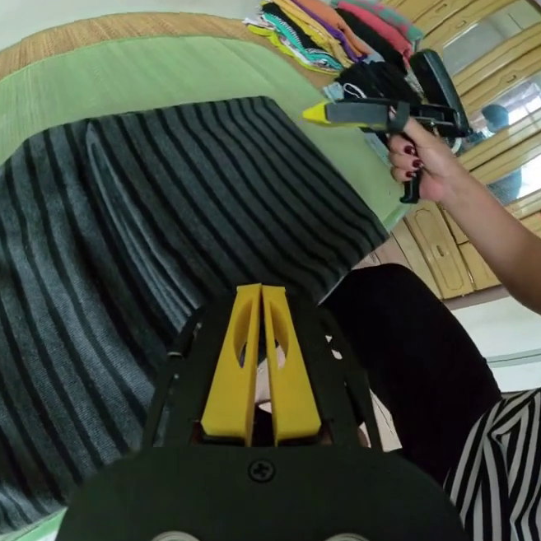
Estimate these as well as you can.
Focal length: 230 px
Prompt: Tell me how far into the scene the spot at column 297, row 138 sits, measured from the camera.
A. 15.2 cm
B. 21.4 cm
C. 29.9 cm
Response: C

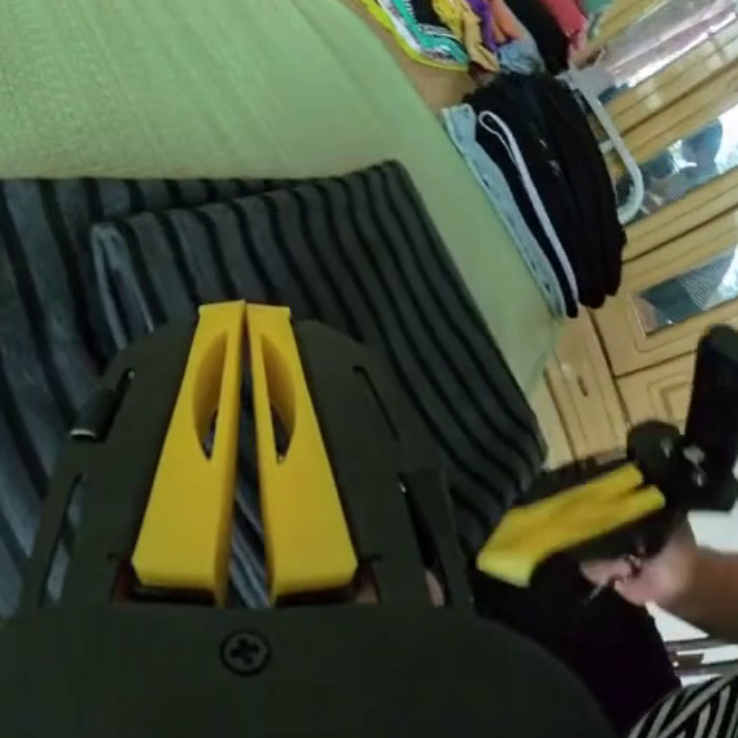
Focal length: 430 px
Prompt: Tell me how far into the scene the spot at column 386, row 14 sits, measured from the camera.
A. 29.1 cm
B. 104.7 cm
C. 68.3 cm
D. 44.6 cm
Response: C

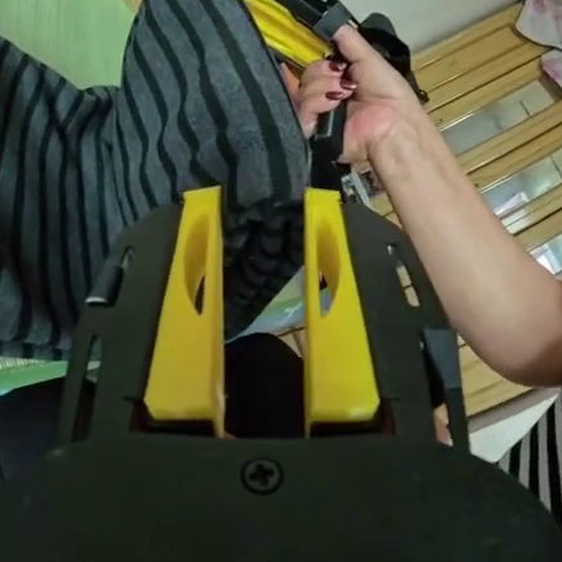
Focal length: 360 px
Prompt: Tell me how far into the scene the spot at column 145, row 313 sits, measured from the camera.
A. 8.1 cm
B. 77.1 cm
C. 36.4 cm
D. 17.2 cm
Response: A

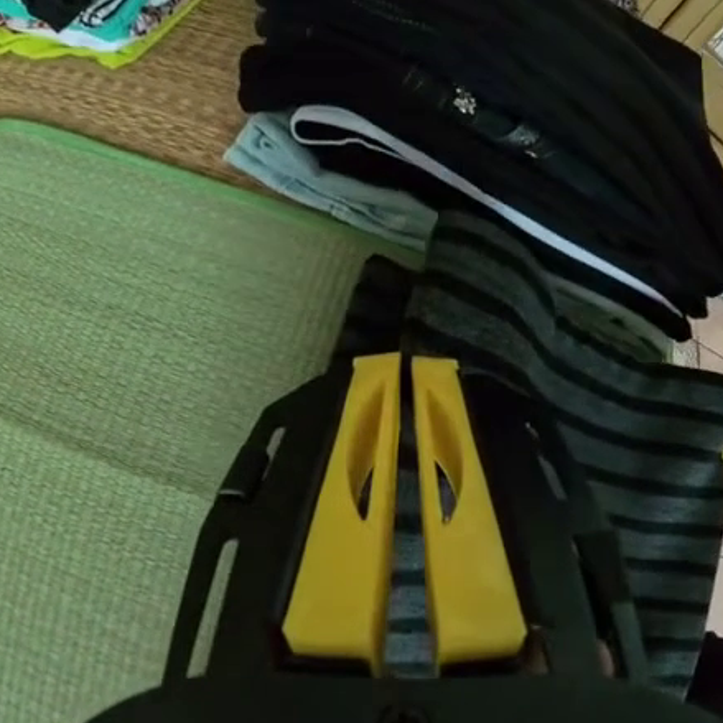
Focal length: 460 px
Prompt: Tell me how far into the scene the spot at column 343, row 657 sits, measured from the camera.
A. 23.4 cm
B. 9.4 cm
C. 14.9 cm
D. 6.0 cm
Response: D

